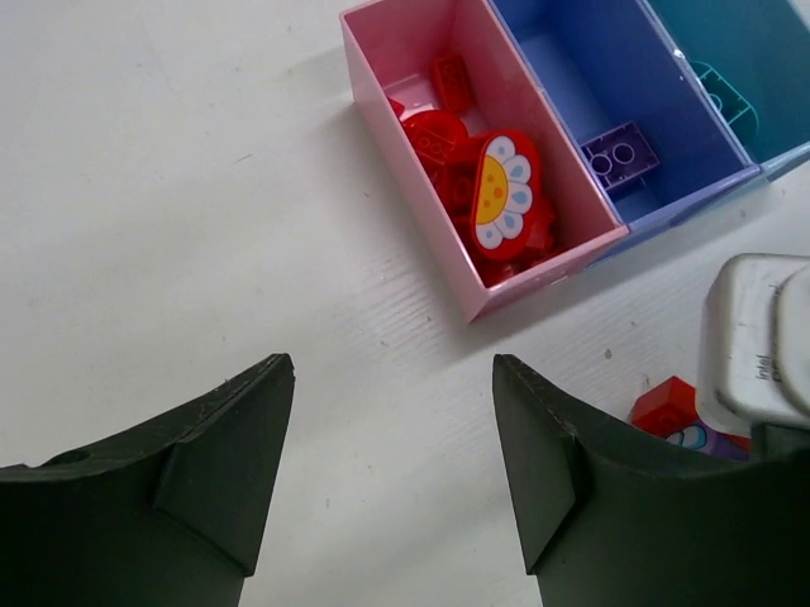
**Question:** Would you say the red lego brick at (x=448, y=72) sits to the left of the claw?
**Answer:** no

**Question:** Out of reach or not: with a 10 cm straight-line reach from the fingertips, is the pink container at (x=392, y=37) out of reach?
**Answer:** yes

